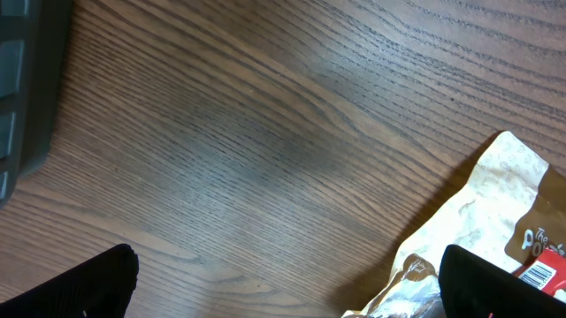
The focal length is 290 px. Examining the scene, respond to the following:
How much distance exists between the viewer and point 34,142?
0.603 feet

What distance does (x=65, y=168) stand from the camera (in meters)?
0.205

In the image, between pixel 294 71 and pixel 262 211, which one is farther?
pixel 262 211

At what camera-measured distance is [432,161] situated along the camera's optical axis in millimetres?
192

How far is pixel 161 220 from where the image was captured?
0.718ft

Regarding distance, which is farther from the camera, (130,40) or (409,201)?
(409,201)

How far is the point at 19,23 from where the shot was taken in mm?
123

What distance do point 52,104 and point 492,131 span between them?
283mm

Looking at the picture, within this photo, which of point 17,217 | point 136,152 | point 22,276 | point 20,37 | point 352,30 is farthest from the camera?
point 22,276

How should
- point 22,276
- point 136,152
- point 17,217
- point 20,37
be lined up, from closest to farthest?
point 20,37, point 136,152, point 17,217, point 22,276

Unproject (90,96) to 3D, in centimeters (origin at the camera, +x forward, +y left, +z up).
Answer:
(18.3, 12.4, 4.1)

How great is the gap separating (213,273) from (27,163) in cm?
15.3

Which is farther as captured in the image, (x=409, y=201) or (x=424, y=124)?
(x=409, y=201)

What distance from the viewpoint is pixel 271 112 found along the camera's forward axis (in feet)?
0.601

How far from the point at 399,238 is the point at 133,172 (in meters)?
0.202

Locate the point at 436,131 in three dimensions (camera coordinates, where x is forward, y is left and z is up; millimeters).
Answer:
(184, -99, 19)

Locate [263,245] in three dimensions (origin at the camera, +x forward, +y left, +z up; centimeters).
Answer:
(22.4, 1.5, -6.6)

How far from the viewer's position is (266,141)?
0.626 ft

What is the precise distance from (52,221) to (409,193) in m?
0.273

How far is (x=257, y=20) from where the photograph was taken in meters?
0.163

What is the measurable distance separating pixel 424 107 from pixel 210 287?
0.217 meters

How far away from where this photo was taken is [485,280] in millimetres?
71

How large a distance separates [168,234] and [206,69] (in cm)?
13.1
